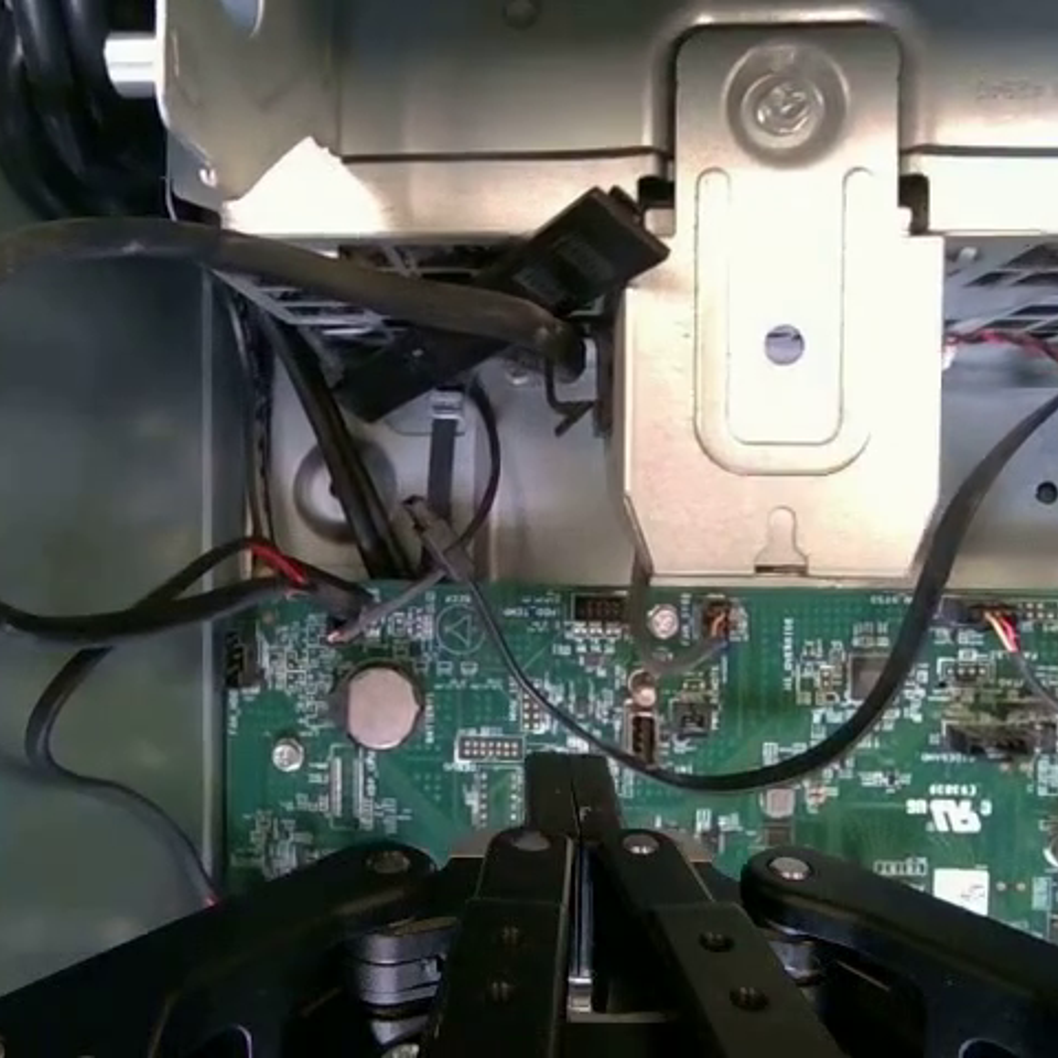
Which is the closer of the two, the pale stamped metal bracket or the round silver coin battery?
The pale stamped metal bracket
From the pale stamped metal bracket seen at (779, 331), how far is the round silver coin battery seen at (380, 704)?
5.2 inches
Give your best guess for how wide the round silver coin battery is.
0.9 inches
